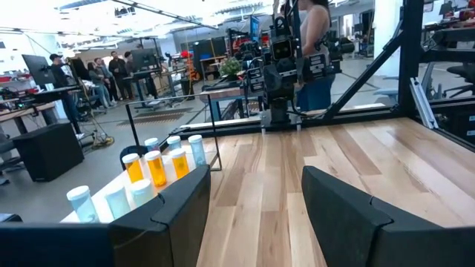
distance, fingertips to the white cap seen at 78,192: 33.0 centimetres.
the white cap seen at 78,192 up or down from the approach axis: Down.
